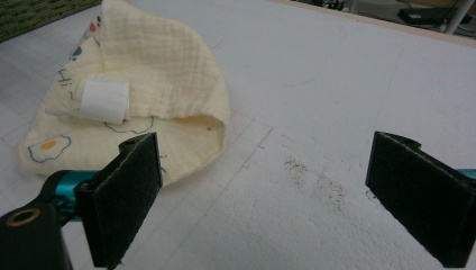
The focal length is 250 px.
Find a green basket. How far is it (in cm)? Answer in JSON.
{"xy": [25, 14], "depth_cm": 34.5}
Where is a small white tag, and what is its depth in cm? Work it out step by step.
Location: (104, 101)
Edge pixels: (103, 121), (107, 82)
Apparent size = sqrt((107 - 103)^2 + (121 - 82)^2) = 39 px
Real size: about 3.0 cm
Depth = focal length * real size / apparent size = 250 * 3.0 / 39 = 19.2 cm
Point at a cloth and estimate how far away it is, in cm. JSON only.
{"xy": [140, 48], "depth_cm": 21.0}
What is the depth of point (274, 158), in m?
0.195
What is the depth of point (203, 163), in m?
0.179
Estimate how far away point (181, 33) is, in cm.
20.4
